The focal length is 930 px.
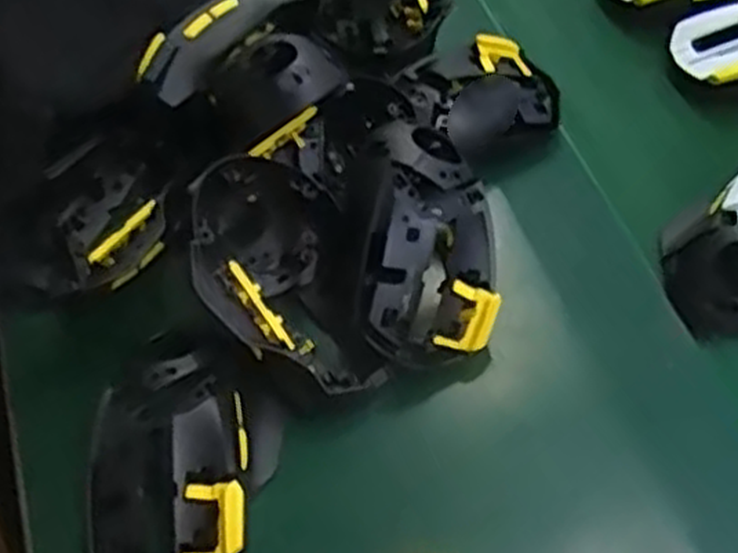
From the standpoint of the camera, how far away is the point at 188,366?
0.380 meters

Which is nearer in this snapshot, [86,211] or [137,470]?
[137,470]

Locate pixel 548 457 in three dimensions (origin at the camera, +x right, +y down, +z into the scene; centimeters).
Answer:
(7.7, 7.8, 39.5)

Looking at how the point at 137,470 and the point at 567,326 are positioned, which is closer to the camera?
the point at 137,470

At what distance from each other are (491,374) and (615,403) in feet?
0.187

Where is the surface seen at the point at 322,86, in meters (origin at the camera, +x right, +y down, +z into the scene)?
(-0.021, -0.084, 0.409)

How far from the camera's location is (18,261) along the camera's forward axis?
1.397 ft

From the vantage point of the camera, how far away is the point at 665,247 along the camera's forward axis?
0.456 m

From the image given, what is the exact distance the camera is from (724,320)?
0.426 m

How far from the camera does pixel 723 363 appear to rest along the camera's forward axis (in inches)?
16.84

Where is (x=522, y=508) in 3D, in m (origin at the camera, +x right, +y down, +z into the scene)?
(0.063, 0.096, 0.381)

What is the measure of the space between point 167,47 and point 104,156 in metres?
0.062

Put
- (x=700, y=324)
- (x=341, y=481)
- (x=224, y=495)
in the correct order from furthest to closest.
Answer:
(x=700, y=324)
(x=341, y=481)
(x=224, y=495)

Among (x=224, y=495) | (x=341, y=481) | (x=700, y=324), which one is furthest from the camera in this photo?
(x=700, y=324)

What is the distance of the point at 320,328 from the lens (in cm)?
43.0

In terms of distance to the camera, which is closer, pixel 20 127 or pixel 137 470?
pixel 137 470

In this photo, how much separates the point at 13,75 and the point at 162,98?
70 millimetres

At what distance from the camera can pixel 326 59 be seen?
16.72 inches

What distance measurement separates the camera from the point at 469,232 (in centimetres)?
40.9

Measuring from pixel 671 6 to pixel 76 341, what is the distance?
385 millimetres

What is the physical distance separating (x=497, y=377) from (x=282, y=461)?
4.05 inches

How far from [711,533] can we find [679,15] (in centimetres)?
31.3

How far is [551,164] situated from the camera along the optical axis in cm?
48.7
